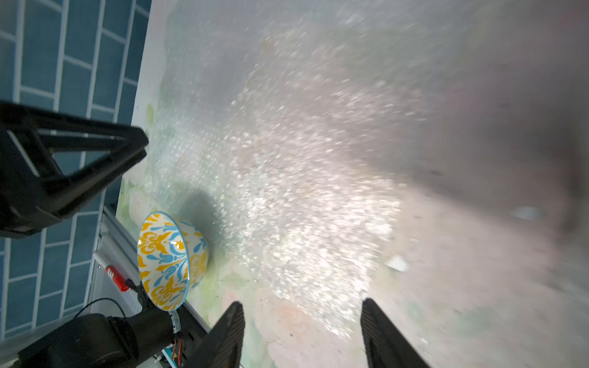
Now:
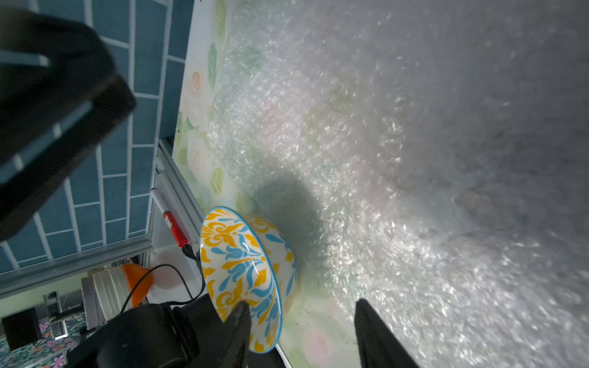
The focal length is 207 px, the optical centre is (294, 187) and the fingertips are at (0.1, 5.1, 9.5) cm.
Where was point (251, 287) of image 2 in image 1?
[180, 280]
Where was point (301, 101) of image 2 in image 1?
[196, 147]
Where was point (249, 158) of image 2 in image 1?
[172, 189]
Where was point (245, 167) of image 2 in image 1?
[171, 195]
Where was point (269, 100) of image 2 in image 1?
[181, 151]
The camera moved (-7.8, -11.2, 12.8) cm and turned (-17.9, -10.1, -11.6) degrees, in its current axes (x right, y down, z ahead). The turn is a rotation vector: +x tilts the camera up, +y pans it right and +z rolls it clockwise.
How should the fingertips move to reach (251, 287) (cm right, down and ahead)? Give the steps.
Match in image 1: (180, 280)
Lens distortion: small
Corrected for the turn = (180, 280) rotated by (17.9, 10.1, 11.6) degrees = (222, 189)
Shift in y = 189 - 287 = -98 px
Pixels from centre = 189 - 187 = 2 px
Depth = (focal length * move down - pixels from centre * move ahead) / shift = (207 * (-11.2) - 2 * 12.8) / (-98) = (-2318.4 - 25.6) / (-98) = -2344 / (-98) = 23.9 cm
Right of the camera: about -5.1 cm
Down from the camera: about 10.8 cm
From the fingertips = (right, down, depth) - fingertips = (-5.1, 10.8, 23.9) - (0.1, 5.1, 9.5) = (-5.2, 5.7, 14.4) cm
Would closing now pinch that exact spot? no
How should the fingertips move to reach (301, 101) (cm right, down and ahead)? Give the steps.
Match in image 1: (196, 147)
Lens distortion: small
Corrected for the turn = (196, 147) rotated by (17.9, 10.1, 11.6) degrees = (245, 61)
Shift in x = 245 - 301 = -56 px
Pixels from centre = 245 - 294 = -49 px
Depth = (focal length * move right - pixels from centre * move ahead) / shift = (207 * (-7.8) - (-49) * 12.8) / (-56) = (-1614.6 - (-627.2)) / (-56) = -987.4 / (-56) = 17.6 cm
Right of the camera: about 0.6 cm
Down from the camera: about -6.9 cm
From the fingertips = (right, down, depth) - fingertips = (0.6, -6.9, 17.6) - (0.1, 5.1, 9.5) = (0.5, -12.0, 8.1) cm
Would closing now pinch that exact spot? no
